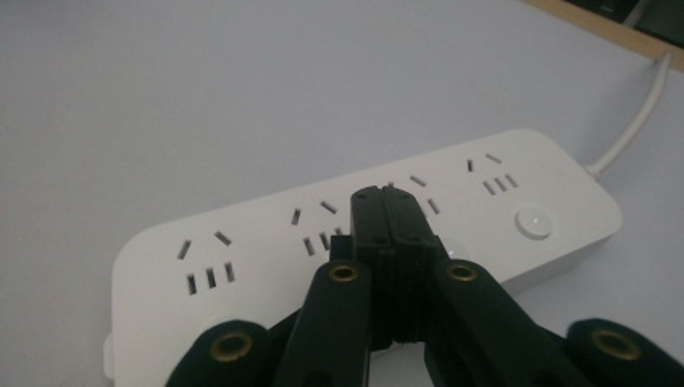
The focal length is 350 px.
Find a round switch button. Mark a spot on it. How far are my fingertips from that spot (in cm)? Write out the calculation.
Where the fingertips would meet: at (369, 213), depth ≈ 11.2 cm
Round switch button: at (533, 221), depth ≈ 14.6 cm
Forward = object depth - fingertip depth = 14.6 - 11.2 = 3.4 cm
Right of the fingertips ≈ 7.1 cm
Down from the fingertips ≈ 0.5 cm
Distance = √(forward² + right² + down²) = √(3.4² + 7.1² + 0.5²) = 7.9 cm
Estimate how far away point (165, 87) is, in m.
0.227
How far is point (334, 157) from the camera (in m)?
0.203
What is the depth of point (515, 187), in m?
0.159
